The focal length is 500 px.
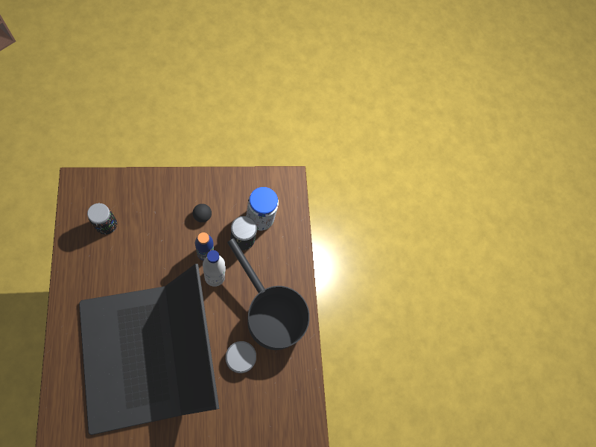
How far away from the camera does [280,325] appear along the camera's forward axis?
1.446 metres

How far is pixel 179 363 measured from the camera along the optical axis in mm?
1336

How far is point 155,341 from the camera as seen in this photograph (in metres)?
1.376

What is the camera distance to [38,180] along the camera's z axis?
231.7 cm

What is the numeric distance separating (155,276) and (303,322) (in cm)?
45.2

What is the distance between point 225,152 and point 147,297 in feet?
4.018

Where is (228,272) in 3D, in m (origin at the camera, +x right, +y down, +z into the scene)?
(-0.207, 0.145, 1.480)

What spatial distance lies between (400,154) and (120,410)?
187.2 cm

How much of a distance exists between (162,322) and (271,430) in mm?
424

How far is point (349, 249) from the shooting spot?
2419mm

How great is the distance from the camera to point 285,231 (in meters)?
1.547

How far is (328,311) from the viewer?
90.71 inches

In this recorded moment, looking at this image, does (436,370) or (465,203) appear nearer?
(436,370)

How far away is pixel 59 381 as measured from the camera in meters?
1.322

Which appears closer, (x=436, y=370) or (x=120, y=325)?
(x=120, y=325)

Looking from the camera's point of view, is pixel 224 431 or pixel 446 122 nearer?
pixel 224 431

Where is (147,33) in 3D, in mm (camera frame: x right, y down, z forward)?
(-803, -1019, 2661)
